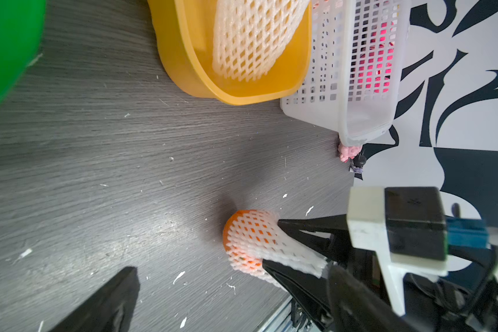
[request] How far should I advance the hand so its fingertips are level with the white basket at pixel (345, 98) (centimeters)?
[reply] 14.6 centimeters
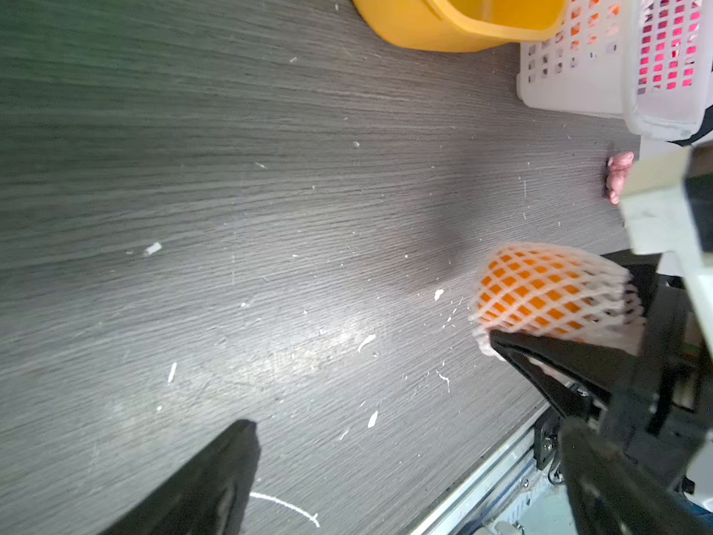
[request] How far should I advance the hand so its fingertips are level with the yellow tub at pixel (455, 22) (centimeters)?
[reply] 12.3 centimeters
